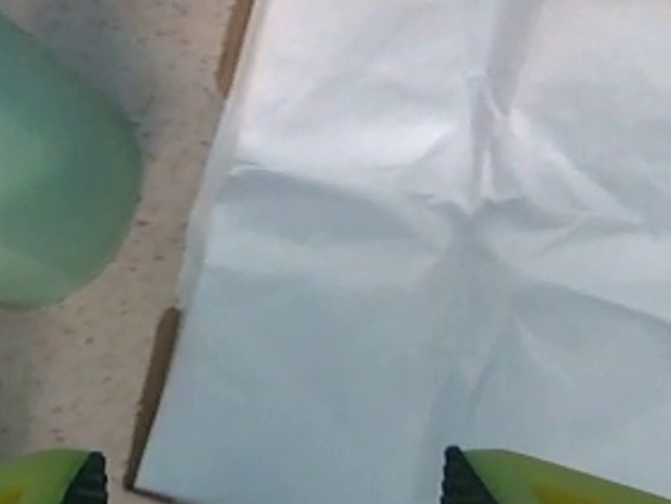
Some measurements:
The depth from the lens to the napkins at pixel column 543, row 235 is 12.0 inches.
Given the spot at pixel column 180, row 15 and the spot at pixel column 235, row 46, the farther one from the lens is the spot at pixel column 180, row 15.
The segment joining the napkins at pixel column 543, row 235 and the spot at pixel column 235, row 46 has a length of 5.2 inches.
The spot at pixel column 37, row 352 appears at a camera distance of 15.4 inches.
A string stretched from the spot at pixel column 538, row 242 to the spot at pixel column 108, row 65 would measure 8.6 inches.
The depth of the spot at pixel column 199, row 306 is 12.7 inches.
